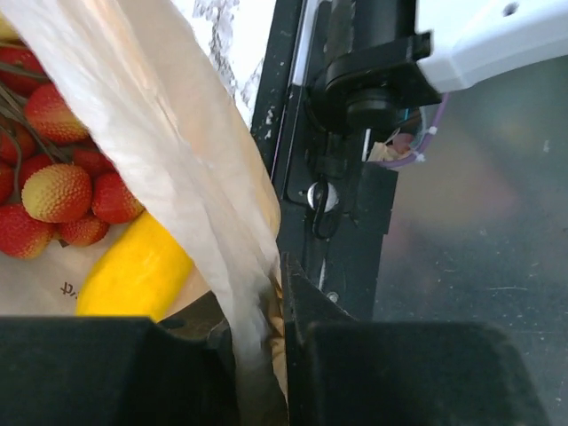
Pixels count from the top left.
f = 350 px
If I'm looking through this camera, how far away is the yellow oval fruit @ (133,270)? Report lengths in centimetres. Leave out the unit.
23.3
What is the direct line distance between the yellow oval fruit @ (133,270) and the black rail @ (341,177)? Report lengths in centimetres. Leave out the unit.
19.7
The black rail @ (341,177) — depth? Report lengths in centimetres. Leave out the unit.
33.0
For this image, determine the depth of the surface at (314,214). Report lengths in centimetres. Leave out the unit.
32.5
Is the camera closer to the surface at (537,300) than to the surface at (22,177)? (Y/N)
N
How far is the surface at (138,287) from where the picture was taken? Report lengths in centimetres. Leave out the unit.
23.3
